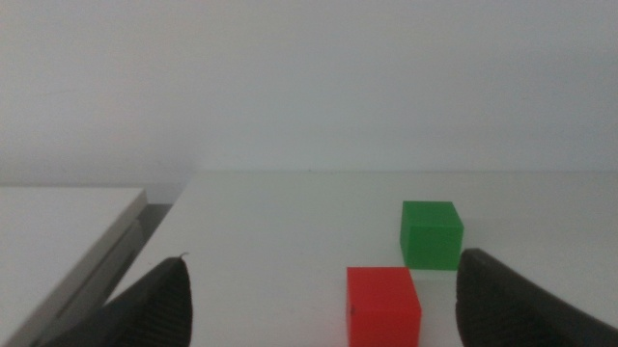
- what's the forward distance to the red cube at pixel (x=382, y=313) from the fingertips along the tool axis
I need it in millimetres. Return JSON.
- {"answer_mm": 145}
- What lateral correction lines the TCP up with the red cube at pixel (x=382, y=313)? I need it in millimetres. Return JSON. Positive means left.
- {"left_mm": -46}
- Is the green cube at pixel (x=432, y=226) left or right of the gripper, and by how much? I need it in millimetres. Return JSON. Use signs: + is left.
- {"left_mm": -112}
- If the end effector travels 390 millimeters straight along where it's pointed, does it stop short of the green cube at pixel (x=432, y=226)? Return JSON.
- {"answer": false}
